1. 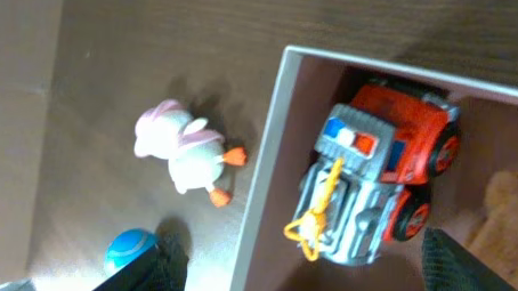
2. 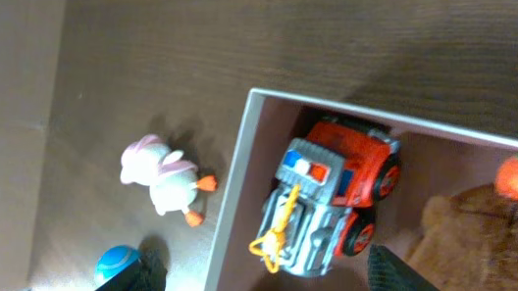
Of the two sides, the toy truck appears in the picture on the right.
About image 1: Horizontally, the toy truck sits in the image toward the right.
